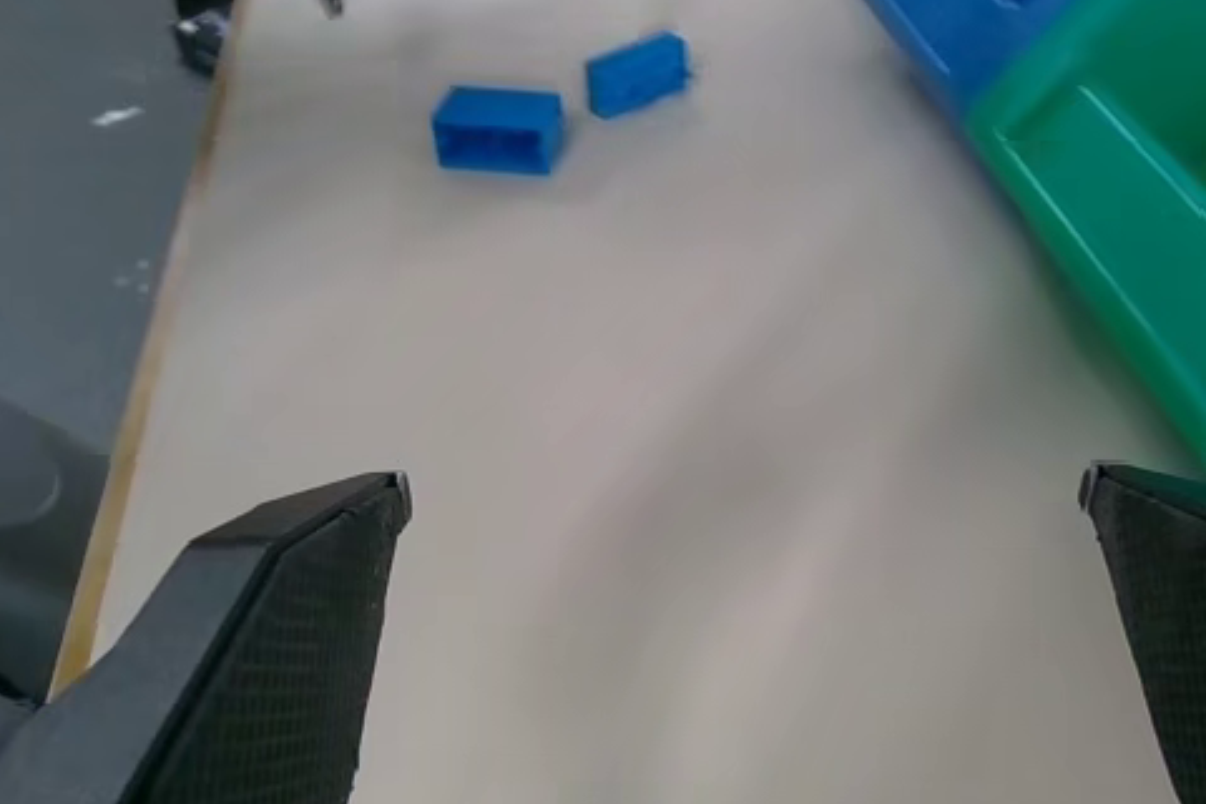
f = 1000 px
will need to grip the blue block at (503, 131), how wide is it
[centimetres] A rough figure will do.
2 cm

